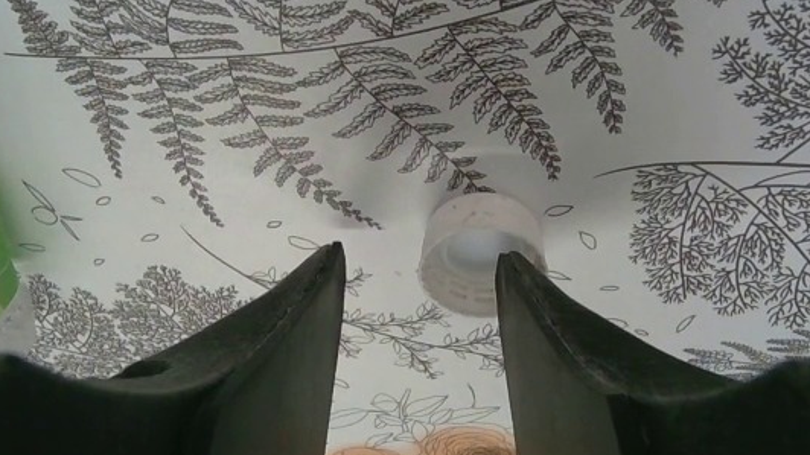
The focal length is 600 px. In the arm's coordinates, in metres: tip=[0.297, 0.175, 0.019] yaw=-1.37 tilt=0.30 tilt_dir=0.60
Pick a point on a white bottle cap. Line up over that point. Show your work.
White bottle cap: at (472, 253)
Where the gripper would land: (419, 259)
Offset right in the picture ≈ 0.013 m
Offset up in the picture ≈ 0.000 m
Picture right, in the arm's axes = (cos(yaw), sin(yaw)) = (cos(-1.37), sin(-1.37)) = (0.199, -0.980)
Picture up, in the arm's axes = (-sin(yaw), cos(yaw)) = (0.980, 0.199)
Move = offset right * picture right + offset up * picture up = 0.013 * (0.199, -0.980) + 0.000 * (0.980, 0.199) = (0.003, -0.013) m
New position = tip + move = (0.297, 0.175) + (0.003, -0.013) = (0.300, 0.162) m
Length of the move = sqrt(0.003^2 + (-0.013)^2) = 0.013 m
Lined up before moving (within 0.02 m)? 0.013 < 0.02, so yes
